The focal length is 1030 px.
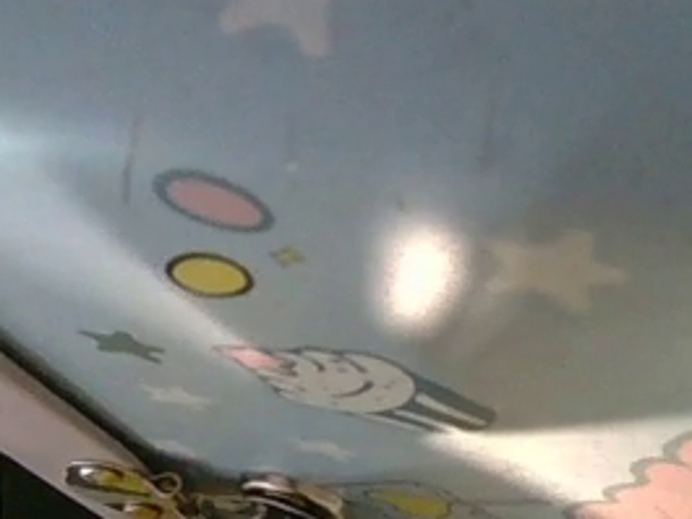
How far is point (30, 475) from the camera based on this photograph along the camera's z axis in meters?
0.184

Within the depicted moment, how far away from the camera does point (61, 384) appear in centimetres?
9.3

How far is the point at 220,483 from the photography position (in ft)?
0.363

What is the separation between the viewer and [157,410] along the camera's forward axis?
0.312ft

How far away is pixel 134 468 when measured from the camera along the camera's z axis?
4.22 inches

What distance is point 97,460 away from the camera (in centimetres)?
10.5
